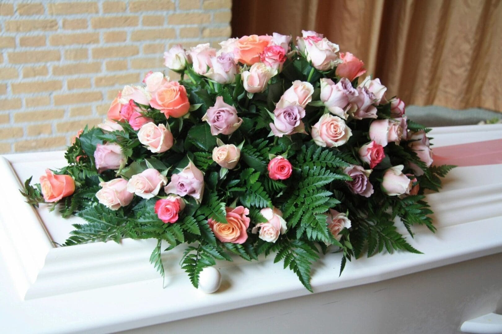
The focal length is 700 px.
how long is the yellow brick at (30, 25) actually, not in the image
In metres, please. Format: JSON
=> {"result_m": 0.19}
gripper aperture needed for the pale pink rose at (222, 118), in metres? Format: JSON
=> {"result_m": 0.06}
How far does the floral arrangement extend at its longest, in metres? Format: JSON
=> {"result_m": 0.77}
